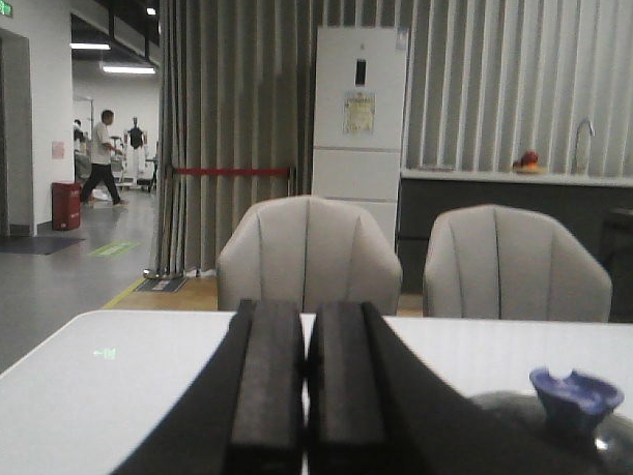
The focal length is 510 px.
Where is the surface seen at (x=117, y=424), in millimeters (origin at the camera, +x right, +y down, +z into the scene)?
(-208, 195, 542)

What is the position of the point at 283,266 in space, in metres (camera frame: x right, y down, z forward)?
(-0.090, 0.078, 1.373)

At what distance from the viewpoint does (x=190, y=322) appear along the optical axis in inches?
33.78

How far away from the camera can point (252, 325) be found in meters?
0.099

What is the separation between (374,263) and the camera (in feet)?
4.328

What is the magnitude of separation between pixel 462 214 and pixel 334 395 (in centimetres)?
140.1

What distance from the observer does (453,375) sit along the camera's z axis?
70.4cm

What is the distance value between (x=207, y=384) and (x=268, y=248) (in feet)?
4.225

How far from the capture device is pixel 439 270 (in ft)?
4.223

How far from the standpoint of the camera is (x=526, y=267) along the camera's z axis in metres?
1.365

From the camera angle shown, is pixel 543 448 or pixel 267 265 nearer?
pixel 543 448

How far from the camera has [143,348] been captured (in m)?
0.746

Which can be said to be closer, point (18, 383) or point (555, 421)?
point (555, 421)

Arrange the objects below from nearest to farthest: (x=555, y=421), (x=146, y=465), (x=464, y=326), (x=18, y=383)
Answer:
1. (x=146, y=465)
2. (x=555, y=421)
3. (x=18, y=383)
4. (x=464, y=326)

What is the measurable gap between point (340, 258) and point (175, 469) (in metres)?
1.314

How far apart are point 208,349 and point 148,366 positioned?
92 mm

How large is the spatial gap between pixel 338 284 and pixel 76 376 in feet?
2.651

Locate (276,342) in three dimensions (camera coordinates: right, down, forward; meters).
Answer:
(-0.007, 0.019, 0.094)

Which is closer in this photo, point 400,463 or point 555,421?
point 400,463

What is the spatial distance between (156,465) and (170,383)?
621mm

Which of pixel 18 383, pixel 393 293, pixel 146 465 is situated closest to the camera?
pixel 146 465

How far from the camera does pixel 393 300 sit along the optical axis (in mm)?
1289

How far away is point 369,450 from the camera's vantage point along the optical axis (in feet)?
0.242
